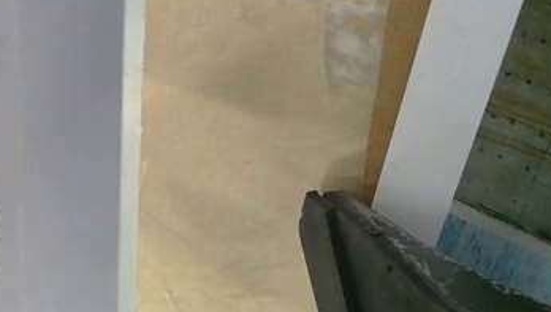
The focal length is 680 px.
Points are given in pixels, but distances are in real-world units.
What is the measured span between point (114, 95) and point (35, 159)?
3.3cm

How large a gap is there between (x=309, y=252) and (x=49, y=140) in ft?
0.340

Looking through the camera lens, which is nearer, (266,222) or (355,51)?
(355,51)

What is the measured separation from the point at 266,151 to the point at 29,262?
0.119 meters

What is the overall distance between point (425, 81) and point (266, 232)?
0.059 meters

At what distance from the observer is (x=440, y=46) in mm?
125

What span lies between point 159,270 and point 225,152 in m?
0.049

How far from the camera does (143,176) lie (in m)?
0.186

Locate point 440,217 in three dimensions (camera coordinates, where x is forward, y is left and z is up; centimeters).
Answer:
(13.8, -3.1, -1.2)

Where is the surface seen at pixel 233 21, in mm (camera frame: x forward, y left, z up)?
(151, 10, 30)

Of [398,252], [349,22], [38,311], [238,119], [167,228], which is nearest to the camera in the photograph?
[398,252]

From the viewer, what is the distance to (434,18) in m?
0.123

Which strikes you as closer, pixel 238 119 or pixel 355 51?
pixel 355 51

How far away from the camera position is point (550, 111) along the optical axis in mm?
120

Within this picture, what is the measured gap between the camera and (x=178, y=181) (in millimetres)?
179

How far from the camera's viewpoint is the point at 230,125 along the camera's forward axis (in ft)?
0.533

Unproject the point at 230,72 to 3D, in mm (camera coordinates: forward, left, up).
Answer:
(157, 11, 20)

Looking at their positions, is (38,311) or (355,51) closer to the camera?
(355,51)

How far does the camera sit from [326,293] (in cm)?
14.8

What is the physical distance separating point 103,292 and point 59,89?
92 millimetres

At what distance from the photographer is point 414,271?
10.1 cm

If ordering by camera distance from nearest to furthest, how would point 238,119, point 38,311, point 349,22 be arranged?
point 349,22, point 238,119, point 38,311

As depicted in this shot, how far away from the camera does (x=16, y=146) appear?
0.209 meters
